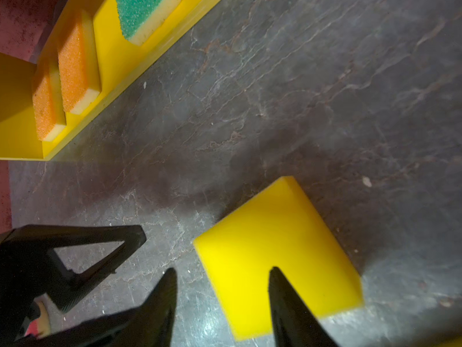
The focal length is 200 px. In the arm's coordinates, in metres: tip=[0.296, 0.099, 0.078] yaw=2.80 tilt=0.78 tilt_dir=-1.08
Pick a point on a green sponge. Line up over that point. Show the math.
Green sponge: pixel (143, 15)
Going straight down, the gripper lands at: (250, 254)
Gap right in the image ≈ -0.106 m
Gap up in the image ≈ 0.187 m
Image right, in the arm's axes = (cos(yaw), sin(yaw)) = (cos(2.80), sin(2.80)) = (-0.942, 0.335)
Image up, in the arm's axes = (-sin(yaw), cos(yaw)) = (-0.335, -0.942)
Move = gap right × image right + gap up × image up = -0.106 × (-0.942, 0.335) + 0.187 × (-0.335, -0.942) = (0.037, -0.212) m
Goal = tip + move = (0.296, 0.099) + (0.037, -0.212) = (0.333, -0.113) m
Length of the move = √(0.037² + (-0.212)²) = 0.215 m
Already lined up (within 0.02 m)? 0.215 ≥ 0.02, so no
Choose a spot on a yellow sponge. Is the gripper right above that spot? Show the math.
Yellow sponge: pixel (276, 232)
Going straight down, the gripper lands at: (250, 254)
Gap right in the image ≈ 0.017 m
Gap up in the image ≈ 0.016 m
Image right, in the arm's axes = (cos(yaw), sin(yaw)) = (cos(2.80), sin(2.80)) = (-0.942, 0.335)
Image up, in the arm's axes = (-sin(yaw), cos(yaw)) = (-0.335, -0.942)
Move = gap right × image right + gap up × image up = 0.017 × (-0.942, 0.335) + 0.016 × (-0.335, -0.942) = (-0.021, -0.009) m
Goal = tip + move = (0.296, 0.099) + (-0.021, -0.009) = (0.275, 0.090) m
Length of the move = √((-0.021)² + (-0.009)²) = 0.023 m
Lined up (within 0.02 m)? 0.023 ≥ 0.02, so no
